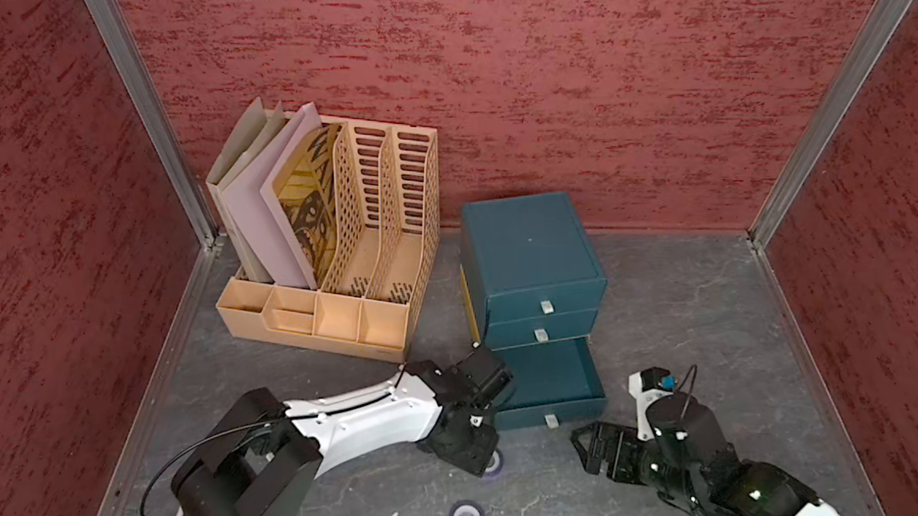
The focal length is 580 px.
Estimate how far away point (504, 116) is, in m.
1.057
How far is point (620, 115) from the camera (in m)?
1.055
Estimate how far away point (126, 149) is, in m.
0.981
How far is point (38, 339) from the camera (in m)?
0.774
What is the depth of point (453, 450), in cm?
77.5
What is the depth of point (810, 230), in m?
1.109
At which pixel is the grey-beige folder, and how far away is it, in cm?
(259, 124), 96.8 cm
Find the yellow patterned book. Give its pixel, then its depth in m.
(306, 190), 1.006 m
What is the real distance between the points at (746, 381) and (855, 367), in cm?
17.8
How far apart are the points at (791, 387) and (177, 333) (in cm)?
113.3
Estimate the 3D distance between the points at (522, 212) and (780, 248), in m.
0.636
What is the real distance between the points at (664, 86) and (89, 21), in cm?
93.0
